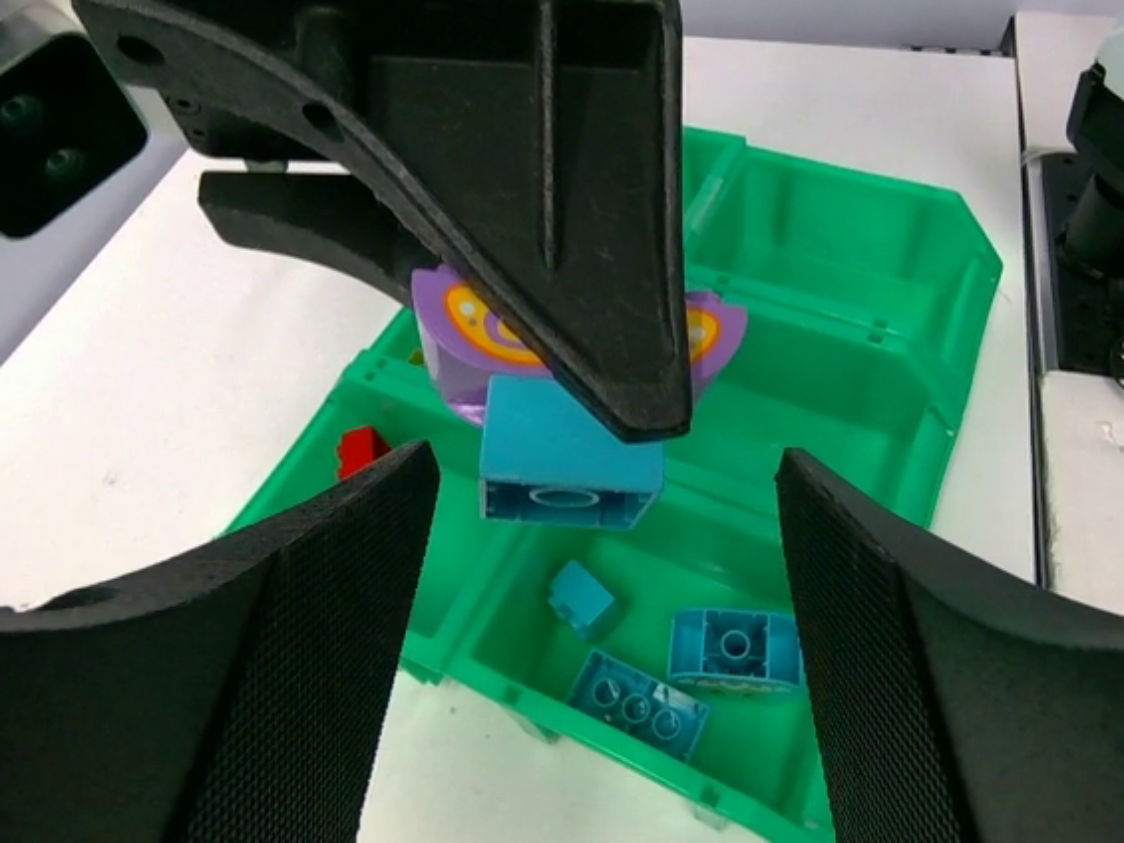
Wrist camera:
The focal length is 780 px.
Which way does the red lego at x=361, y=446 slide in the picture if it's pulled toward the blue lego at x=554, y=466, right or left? right
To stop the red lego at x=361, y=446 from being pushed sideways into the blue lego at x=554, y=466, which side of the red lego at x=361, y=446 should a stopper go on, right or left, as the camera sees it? right
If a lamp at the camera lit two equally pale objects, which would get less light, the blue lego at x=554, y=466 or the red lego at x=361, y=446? the red lego
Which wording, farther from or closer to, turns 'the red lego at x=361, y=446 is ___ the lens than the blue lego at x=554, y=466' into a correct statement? farther from
